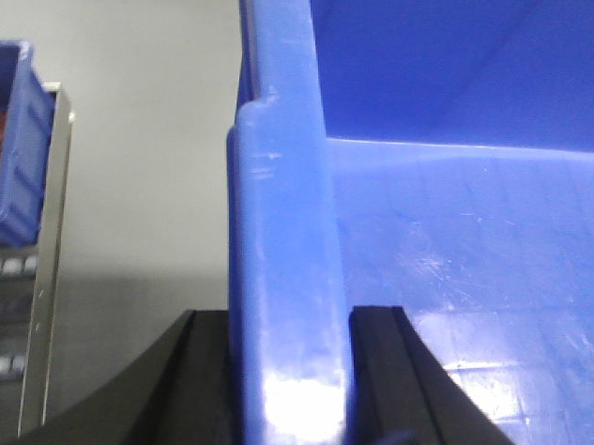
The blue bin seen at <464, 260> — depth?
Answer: It's 30.7 cm away.
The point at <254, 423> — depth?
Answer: It's 7.9 cm away.
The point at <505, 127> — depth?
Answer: It's 31.5 cm away.
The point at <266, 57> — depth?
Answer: It's 11.2 cm away.
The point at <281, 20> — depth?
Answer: It's 10.4 cm away.
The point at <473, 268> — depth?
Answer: It's 30.9 cm away.
